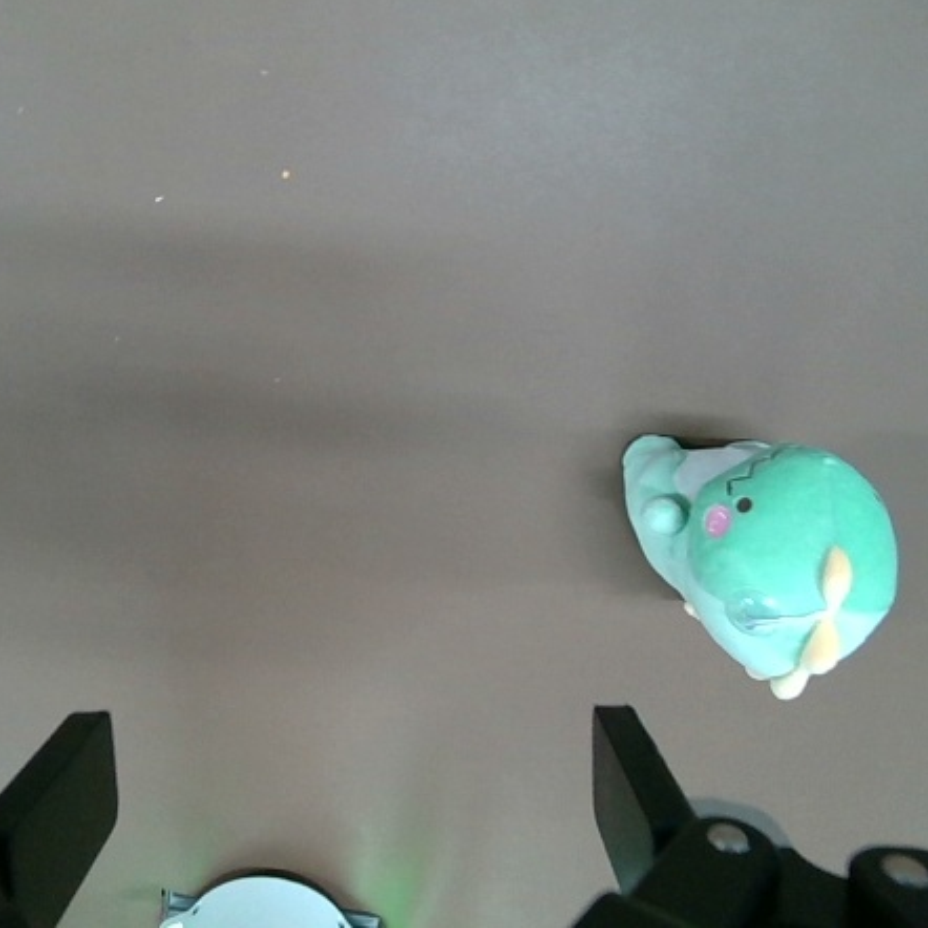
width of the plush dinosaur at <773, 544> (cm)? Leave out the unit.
11.0
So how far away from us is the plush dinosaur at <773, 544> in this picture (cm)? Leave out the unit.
39.9
